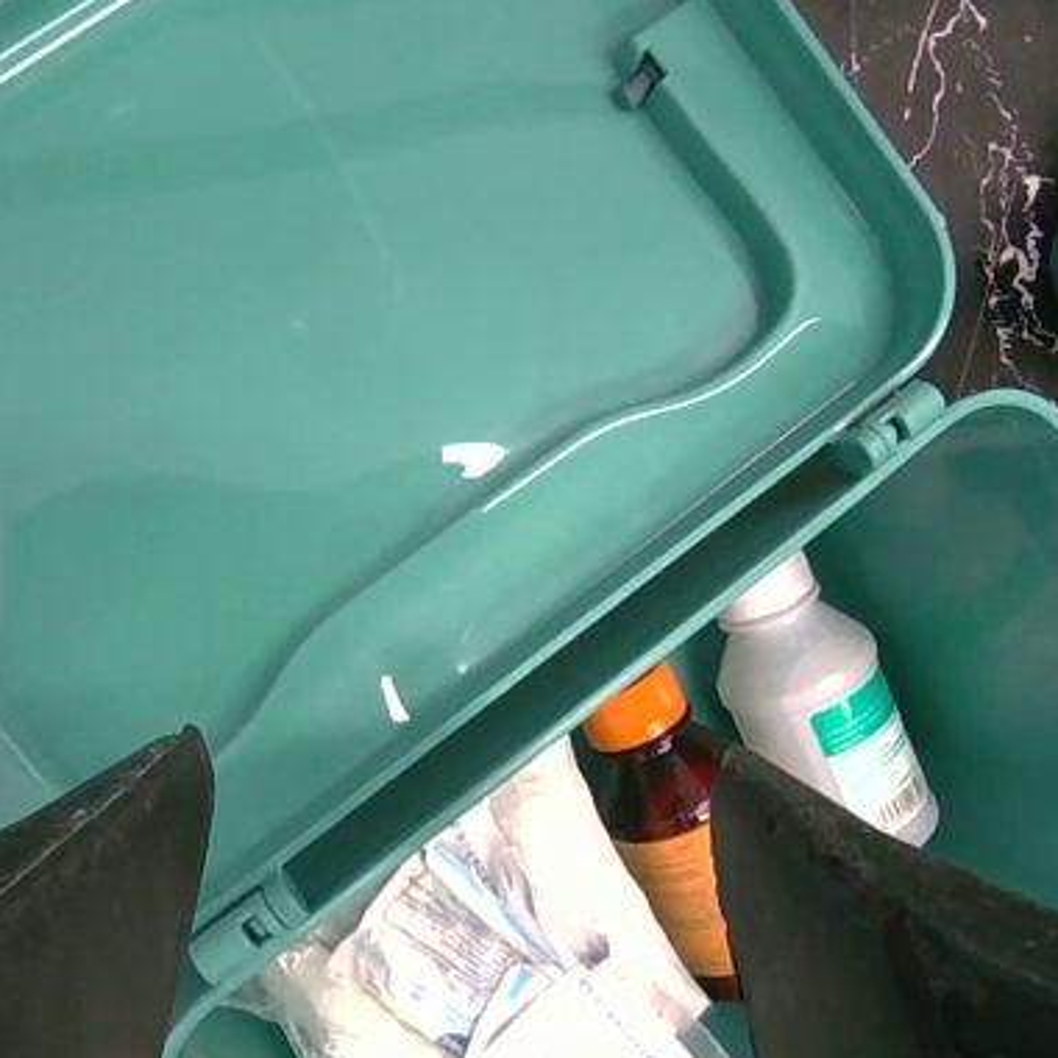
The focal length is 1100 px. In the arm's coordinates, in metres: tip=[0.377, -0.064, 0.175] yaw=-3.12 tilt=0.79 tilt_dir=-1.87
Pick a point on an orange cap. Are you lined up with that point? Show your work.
Orange cap: pixel (650, 705)
Where the gripper would land if lowered vertically: (376, 701)
Gap right in the image ≈ 0.090 m
Gap up in the image ≈ -0.020 m
Image right, in the arm's axes = (cos(yaw), sin(yaw)) = (cos(-3.12), sin(-3.12)) = (-1.000, -0.022)
Image up, in the arm's axes = (-sin(yaw), cos(yaw)) = (0.022, -1.000)
Move = gap right × image right + gap up × image up = 0.090 × (-1.000, -0.022) + (-0.020) × (0.022, -1.000) = (-0.090, 0.018) m
Target = tip + move = (0.377, -0.064) + (-0.090, 0.018) = (0.287, -0.046) m
Distance to move = √((-0.090)² + 0.018²) = 0.092 m
Lined up (within 0.02 m)? 0.092 ≥ 0.02, so no
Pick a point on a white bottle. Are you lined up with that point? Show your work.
White bottle: pixel (806, 691)
Where the gripper would land if lowered vertically: (376, 701)
Gap right in the image ≈ 0.135 m
Gap up in the image ≈ -0.018 m
Image right, in the arm's axes = (cos(yaw), sin(yaw)) = (cos(-3.12), sin(-3.12)) = (-1.000, -0.022)
Image up, in the arm's axes = (-sin(yaw), cos(yaw)) = (0.022, -1.000)
Move = gap right × image right + gap up × image up = 0.135 × (-1.000, -0.022) + (-0.018) × (0.022, -1.000) = (-0.135, 0.015) m
Target = tip + move = (0.377, -0.064) + (-0.135, 0.015) = (0.242, -0.049) m
Distance to move = √((-0.135)² + 0.015²) = 0.136 m
Lined up (within 0.02 m)? 0.136 ≥ 0.02, so no
